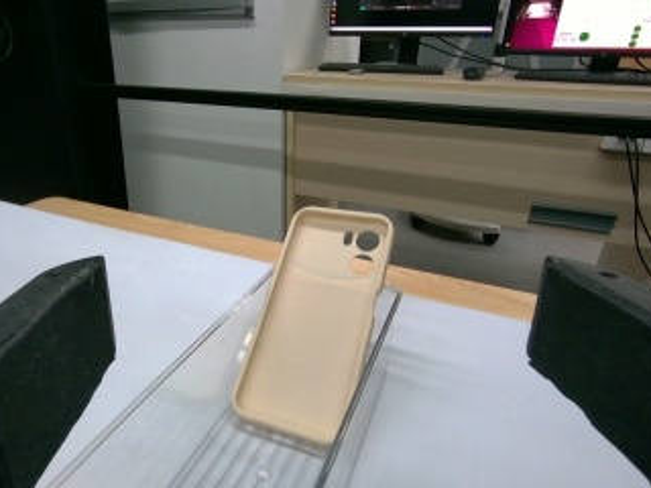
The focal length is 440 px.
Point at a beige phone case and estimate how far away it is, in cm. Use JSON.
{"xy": [304, 364], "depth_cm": 30.3}
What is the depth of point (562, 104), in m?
1.131
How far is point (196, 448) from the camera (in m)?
0.278
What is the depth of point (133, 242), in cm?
55.7
